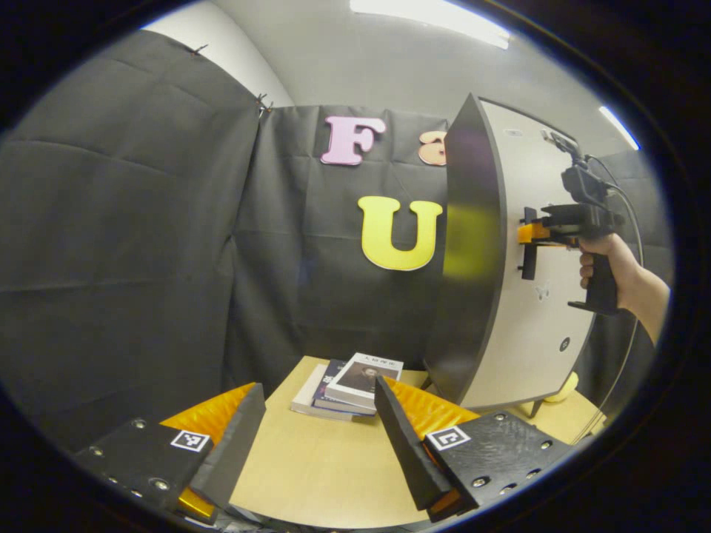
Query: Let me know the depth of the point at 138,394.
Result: About 43.1 centimetres.
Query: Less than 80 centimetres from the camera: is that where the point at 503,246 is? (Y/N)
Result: Y.
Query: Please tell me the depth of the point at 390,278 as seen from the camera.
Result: About 103.6 centimetres.
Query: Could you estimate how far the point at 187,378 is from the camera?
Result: About 65.7 centimetres.
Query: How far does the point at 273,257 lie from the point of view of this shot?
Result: About 100.6 centimetres.
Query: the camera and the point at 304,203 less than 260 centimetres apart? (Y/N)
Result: Y.
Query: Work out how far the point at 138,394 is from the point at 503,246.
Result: About 117.7 centimetres.
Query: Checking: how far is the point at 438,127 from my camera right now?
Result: About 107.2 centimetres.
